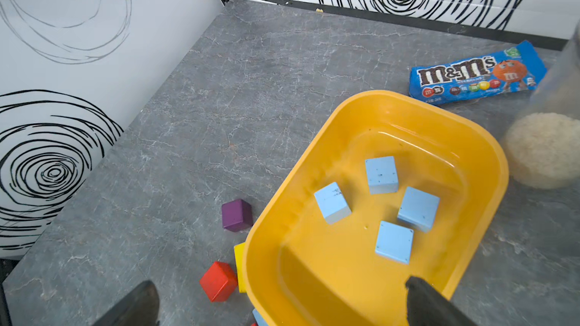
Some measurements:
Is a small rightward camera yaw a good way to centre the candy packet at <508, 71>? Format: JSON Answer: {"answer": "yes"}
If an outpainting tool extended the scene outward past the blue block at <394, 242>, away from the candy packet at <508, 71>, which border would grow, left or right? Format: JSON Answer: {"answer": "left"}
